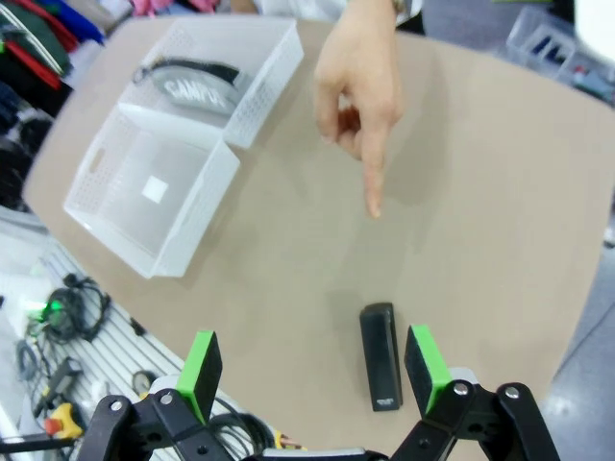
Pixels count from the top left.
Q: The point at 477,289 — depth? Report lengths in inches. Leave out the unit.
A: 14.2
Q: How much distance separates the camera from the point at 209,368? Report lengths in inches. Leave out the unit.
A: 4.8
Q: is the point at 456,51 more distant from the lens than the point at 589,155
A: Yes
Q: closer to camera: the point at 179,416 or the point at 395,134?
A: point at 179,416
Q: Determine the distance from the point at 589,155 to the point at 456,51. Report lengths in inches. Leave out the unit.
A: 9.6
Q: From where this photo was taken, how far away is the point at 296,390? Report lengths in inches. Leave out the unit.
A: 15.7
